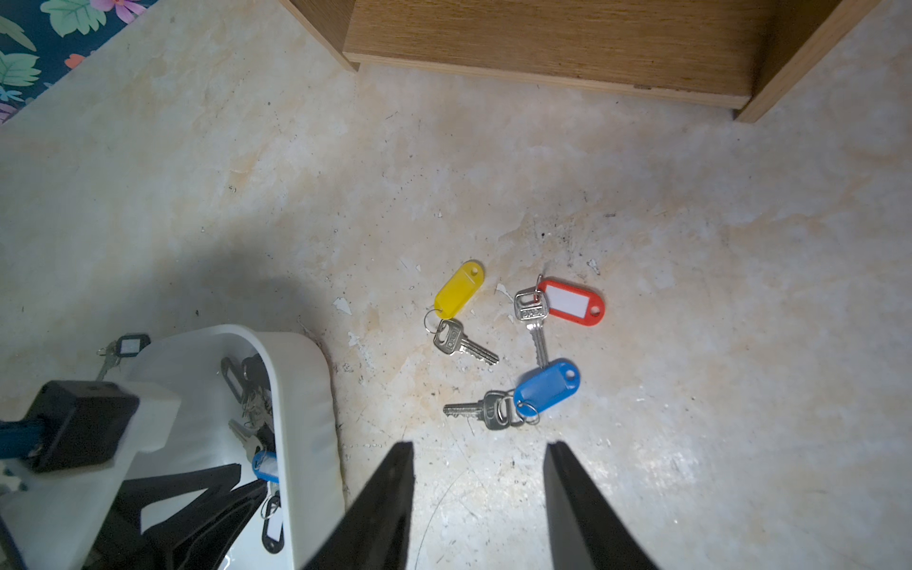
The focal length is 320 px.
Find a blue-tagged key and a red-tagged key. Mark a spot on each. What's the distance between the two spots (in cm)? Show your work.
Blue-tagged key: at (552, 384), depth ≈ 22.0 cm
Red-tagged key: at (577, 303), depth ≈ 22.0 cm
Gap across the image ≈ 5.5 cm
Depth gap = 22.0 - 22.0 = 0.0 cm
Straight-line distance = sqrt(gap across the image^2 + depth gap^2) = sqrt(5.5^2 + 0.0^2) = 5.5 cm
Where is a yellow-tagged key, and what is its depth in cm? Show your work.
Position in the image: (463, 283)
Opposite edges: (437, 314), (480, 265)
Size in the image = sqrt((480 - 437)^2 + (314 - 265)^2) = 65 px
Physical size ≈ 4.9 cm
Depth = focal length * physical size / size in the image = 320 * 4.9 / 65 = 24.1 cm
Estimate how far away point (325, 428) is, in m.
0.245
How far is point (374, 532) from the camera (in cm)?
6.2
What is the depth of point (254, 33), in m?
0.333
